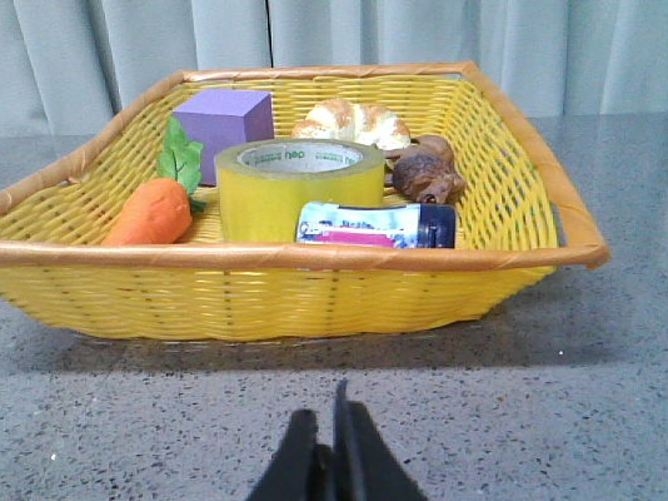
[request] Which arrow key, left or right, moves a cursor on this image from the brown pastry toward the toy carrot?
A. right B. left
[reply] B.
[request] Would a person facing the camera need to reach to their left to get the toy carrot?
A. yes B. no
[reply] B.
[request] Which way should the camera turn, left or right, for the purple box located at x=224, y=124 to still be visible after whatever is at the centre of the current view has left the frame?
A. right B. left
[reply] B.
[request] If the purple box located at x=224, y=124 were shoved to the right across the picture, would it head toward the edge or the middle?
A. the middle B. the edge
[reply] A.
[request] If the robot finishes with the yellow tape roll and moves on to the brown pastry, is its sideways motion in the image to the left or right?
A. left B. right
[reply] B.
